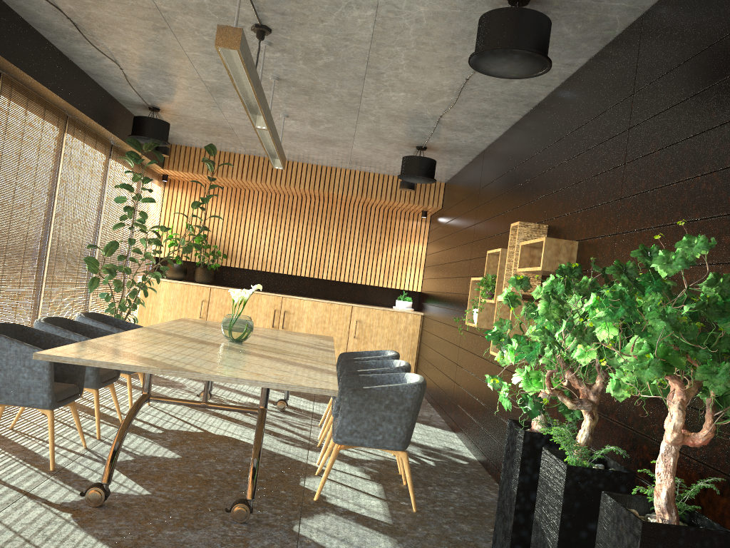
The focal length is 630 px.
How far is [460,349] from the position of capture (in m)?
7.77

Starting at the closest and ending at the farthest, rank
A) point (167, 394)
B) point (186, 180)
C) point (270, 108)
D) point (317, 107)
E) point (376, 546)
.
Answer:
point (376, 546)
point (270, 108)
point (317, 107)
point (167, 394)
point (186, 180)

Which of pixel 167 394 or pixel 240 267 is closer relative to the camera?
pixel 167 394

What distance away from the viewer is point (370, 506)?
4.58 m

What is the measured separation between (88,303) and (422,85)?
5519 mm

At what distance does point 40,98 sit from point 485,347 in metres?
5.26

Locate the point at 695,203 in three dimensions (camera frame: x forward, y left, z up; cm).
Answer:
(308, -161, 35)

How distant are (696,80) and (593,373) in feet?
5.21

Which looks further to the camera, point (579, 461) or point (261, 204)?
point (261, 204)

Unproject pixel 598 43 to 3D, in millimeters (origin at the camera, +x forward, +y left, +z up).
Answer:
(4477, -1653, 1628)

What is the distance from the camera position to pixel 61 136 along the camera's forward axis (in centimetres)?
706

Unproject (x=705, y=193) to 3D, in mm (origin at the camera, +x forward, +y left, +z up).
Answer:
(3011, -1621, 382)

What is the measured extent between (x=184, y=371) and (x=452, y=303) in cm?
539

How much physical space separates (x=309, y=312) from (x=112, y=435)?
5.62 meters

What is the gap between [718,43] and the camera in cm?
307

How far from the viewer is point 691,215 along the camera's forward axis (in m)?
3.10

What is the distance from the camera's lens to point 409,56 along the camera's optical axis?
517 cm

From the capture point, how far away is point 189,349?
4770 mm

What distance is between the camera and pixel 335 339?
432 inches

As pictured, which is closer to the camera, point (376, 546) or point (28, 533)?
point (28, 533)

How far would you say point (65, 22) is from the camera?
214 inches

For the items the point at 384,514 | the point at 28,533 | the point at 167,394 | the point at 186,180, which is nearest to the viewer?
the point at 28,533

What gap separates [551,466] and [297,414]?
4697 millimetres
